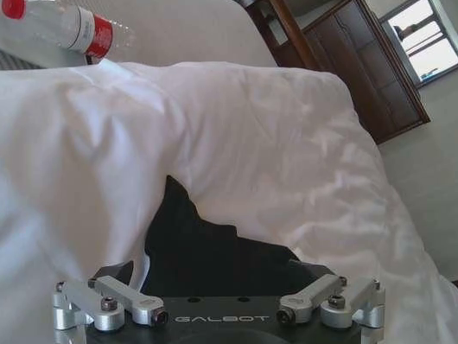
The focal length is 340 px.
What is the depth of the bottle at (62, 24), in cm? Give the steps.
True span ~ 20.5 cm
Edge pixels: (2, 8), (134, 44)
Span in the image = sqrt((134 - 2)**2 + (44 - 8)**2) = 137 px
Distance from the camera = focal length * true span / span in the image = 340 * 20.5 / 137 = 50.9 cm
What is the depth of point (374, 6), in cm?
288.8
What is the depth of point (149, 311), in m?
0.128
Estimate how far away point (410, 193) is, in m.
3.194
